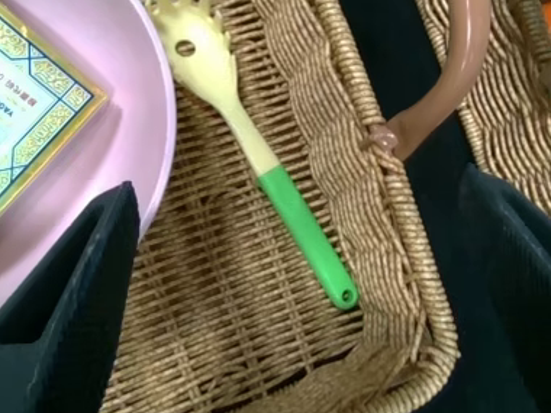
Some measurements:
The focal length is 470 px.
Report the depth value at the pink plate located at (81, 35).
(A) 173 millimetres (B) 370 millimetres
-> A
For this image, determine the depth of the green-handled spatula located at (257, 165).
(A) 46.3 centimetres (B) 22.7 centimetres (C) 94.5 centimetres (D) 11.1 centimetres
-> B
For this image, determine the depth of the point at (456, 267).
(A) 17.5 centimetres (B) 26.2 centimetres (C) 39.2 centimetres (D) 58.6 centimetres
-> B
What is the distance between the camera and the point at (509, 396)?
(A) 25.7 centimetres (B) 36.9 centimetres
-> A
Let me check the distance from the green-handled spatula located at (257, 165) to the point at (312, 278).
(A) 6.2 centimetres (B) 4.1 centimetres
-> A
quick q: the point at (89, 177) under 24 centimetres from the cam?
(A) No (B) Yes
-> B
